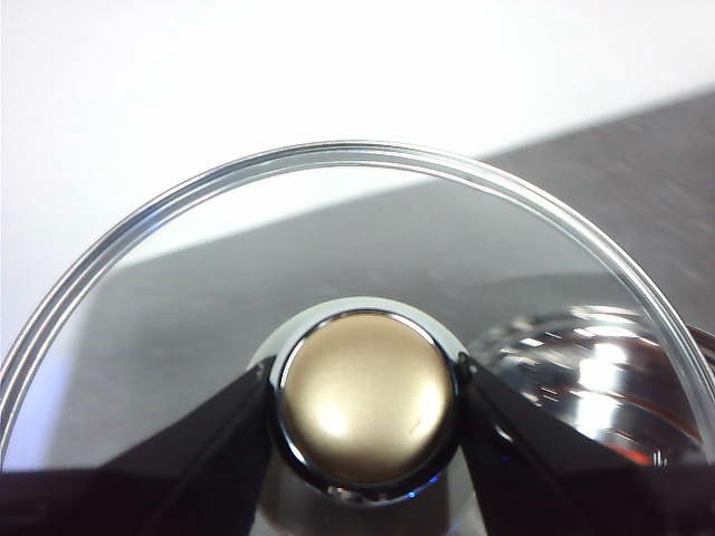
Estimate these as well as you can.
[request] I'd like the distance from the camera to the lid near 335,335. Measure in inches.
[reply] 4.7in
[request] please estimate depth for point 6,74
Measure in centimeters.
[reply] 62.6cm
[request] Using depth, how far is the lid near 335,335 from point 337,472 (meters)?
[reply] 0.030m
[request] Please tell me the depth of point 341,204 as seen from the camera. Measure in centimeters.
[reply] 70.9cm
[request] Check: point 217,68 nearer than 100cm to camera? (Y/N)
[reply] Y
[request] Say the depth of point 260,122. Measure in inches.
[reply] 25.8in
